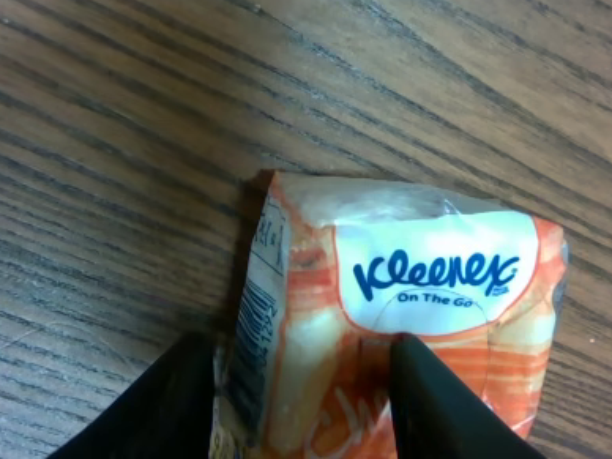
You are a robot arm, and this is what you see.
**Question:** After rotating the image 180 degrees, does the barcode at (245, 385) appear to the left of the packet at (385, 259)?
**Answer:** No.

**Question:** If the packet at (385, 259) and the barcode at (245, 385) traded places in a tray, with the packet at (385, 259) moving to where the barcode at (245, 385) is, which way in the image would the packet at (385, 259) move, right or left?
**Answer:** Left.

